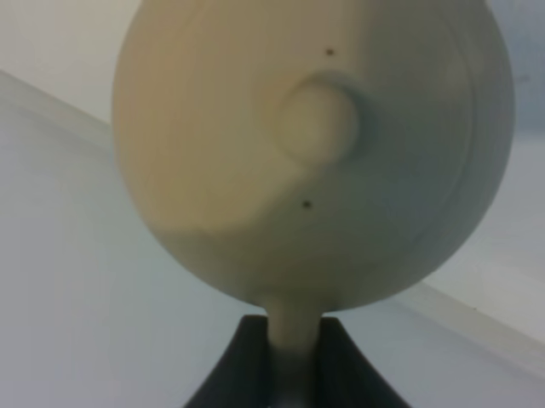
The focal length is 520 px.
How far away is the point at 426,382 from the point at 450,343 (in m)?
0.035

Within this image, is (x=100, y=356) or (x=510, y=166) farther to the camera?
(x=100, y=356)

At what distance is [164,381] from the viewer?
1.309 ft

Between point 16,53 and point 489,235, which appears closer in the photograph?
point 489,235

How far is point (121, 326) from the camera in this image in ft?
1.343

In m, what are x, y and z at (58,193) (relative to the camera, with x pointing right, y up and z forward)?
(-0.181, 0.007, 0.443)

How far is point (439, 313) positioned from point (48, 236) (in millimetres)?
319

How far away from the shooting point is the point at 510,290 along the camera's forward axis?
35.2cm

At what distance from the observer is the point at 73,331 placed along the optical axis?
40.7 centimetres

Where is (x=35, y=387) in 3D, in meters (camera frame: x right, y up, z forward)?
(-0.178, -0.140, 0.394)

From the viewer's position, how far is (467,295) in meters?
0.379

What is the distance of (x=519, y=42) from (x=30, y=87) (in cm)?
39.4

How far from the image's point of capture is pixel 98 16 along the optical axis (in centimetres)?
32.3

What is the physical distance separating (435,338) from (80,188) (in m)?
0.315

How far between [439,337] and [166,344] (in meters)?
0.212

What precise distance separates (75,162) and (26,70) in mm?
84

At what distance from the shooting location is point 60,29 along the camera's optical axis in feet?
1.168

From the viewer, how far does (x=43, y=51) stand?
1.284ft

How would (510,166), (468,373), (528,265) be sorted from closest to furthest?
(510,166) < (528,265) < (468,373)

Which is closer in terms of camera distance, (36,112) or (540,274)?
(540,274)

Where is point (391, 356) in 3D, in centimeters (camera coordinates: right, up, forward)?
(9.2, -11.9, 39.9)

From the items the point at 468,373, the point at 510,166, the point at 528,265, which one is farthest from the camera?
the point at 468,373

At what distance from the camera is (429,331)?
0.404 metres
